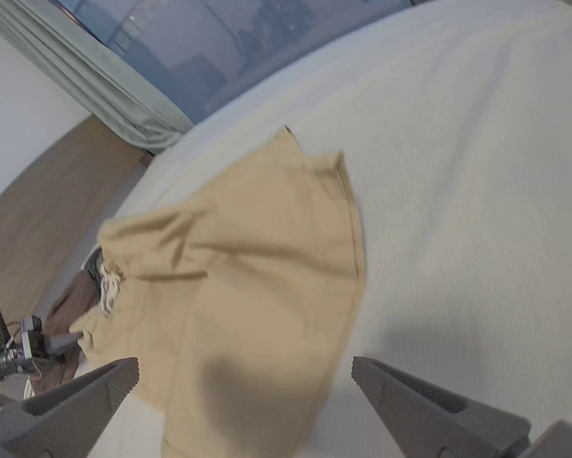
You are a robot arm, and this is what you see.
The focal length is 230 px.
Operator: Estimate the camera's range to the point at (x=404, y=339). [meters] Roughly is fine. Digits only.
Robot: 0.11
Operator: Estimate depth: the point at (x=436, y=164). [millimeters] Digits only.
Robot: 167
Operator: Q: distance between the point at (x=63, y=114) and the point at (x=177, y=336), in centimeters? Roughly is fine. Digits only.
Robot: 139
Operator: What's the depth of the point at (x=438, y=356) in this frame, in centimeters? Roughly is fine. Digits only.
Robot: 10
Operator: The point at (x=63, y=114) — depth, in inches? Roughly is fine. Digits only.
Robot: 31
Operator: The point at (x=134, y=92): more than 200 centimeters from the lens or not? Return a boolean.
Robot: false
